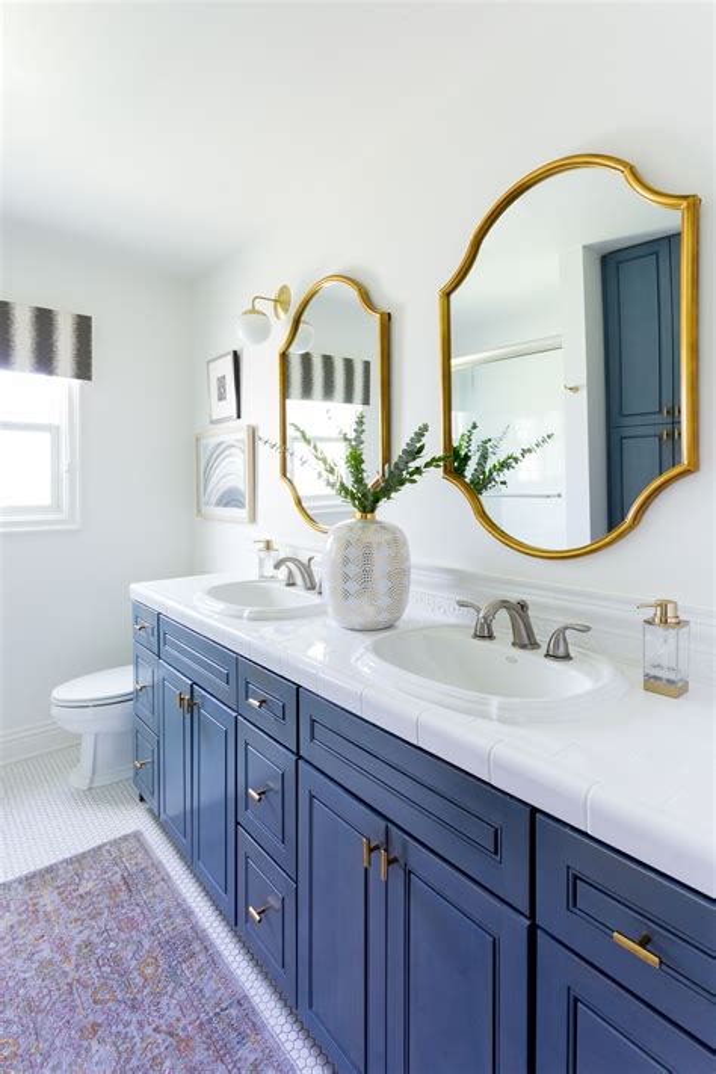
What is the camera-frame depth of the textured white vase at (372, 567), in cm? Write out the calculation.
Edges: (367, 517), (367, 632)
Actual span across the view ≈ 31.5 cm
Apparent span = 632 - 517 = 115 px
Focal length ≈ 560 px
Depth = focal length · actual span / apparent span = 560 · 31.5 / 115 = 153.4 cm
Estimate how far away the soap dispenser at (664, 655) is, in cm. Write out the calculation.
Edges: (664, 599), (668, 697)
Actual span across the view ≈ 18.7 cm
Apparent span = √((668 - 664)² + (697 - 599)²) = 98 px
Depth = focal length · actual span / apparent span = 560 · 18.7 / 98 = 106.9 cm
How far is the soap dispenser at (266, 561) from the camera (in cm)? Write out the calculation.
Edges: (266, 538), (268, 578)
Actual span across the view ≈ 16.3 cm
Apparent span = √((268 - 266)² + (578 - 538)²) = 40 px
Depth = focal length · actual span / apparent span = 560 · 16.3 / 40 = 228.2 cm
